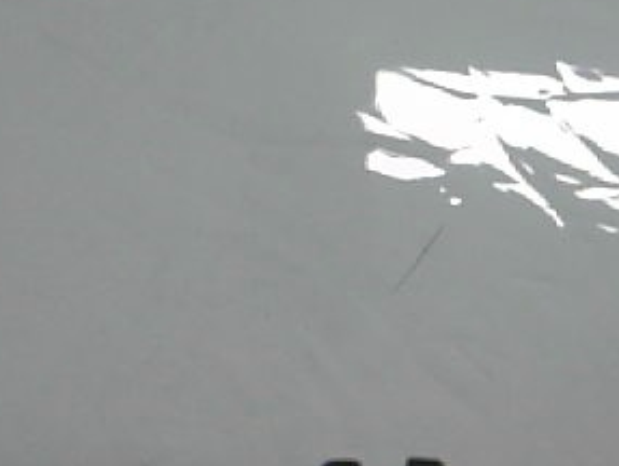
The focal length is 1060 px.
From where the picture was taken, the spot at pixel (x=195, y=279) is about 211 millimetres away.
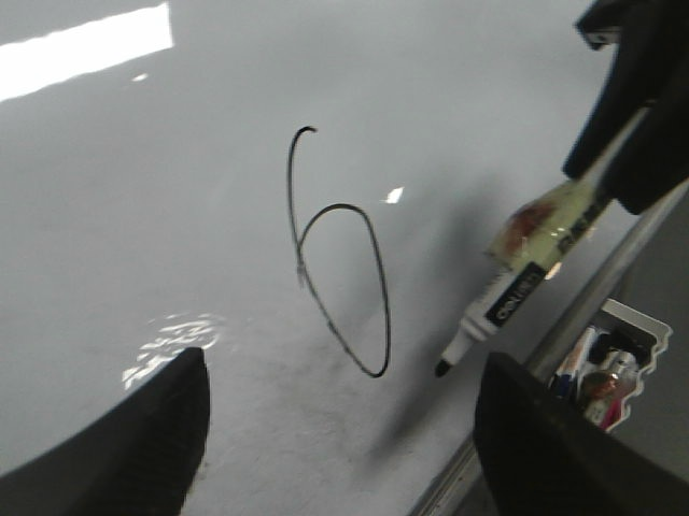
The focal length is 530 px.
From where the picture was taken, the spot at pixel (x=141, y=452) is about 77 millimetres away.
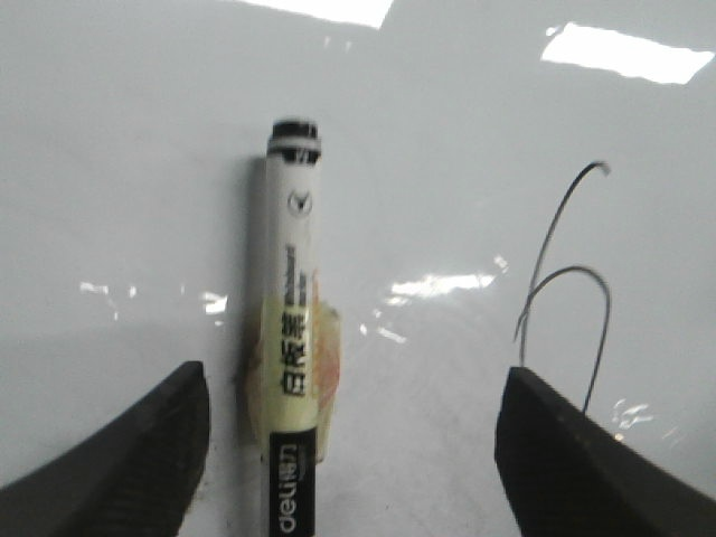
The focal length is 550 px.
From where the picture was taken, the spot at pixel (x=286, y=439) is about 144 millimetres away.
